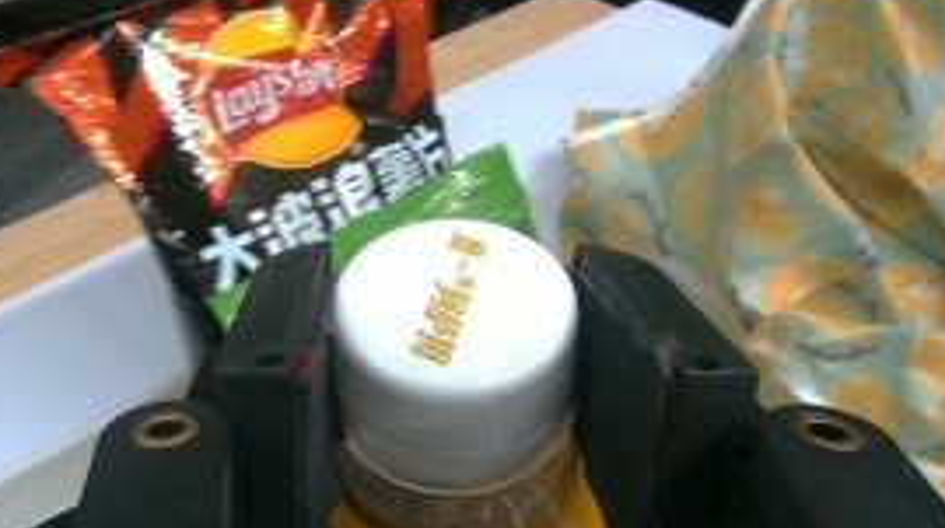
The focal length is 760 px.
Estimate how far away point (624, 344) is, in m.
0.084
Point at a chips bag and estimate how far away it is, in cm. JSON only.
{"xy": [239, 96], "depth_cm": 25.2}
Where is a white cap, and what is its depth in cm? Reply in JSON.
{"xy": [456, 305], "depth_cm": 9.5}
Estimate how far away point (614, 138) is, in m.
0.363
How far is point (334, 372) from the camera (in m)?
0.095
